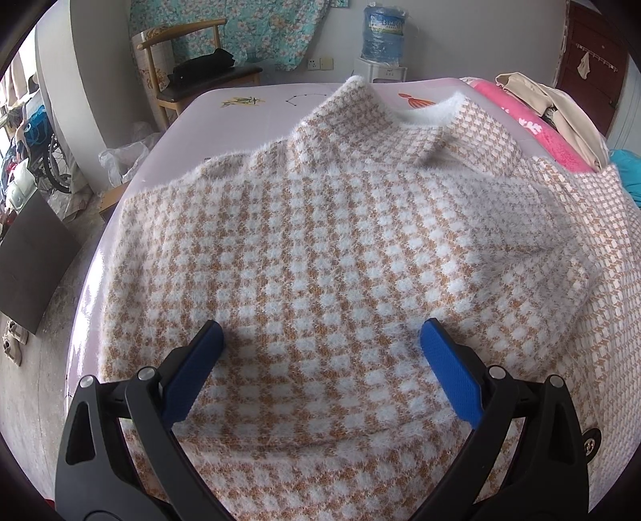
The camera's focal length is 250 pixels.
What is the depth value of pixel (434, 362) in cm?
About 8.9 cm
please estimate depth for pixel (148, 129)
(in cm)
About 102.1 cm
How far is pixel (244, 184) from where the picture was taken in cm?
About 15.0 cm
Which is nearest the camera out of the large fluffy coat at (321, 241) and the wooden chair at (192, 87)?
The large fluffy coat
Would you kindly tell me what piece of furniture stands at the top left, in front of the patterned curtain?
A wooden chair
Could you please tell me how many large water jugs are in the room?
Just one
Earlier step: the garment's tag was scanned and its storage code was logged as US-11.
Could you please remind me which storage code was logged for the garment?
US-11
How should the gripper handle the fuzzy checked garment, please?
Pinch the fabric gently and lift it slowly so the knit doesn't snag or stretch.
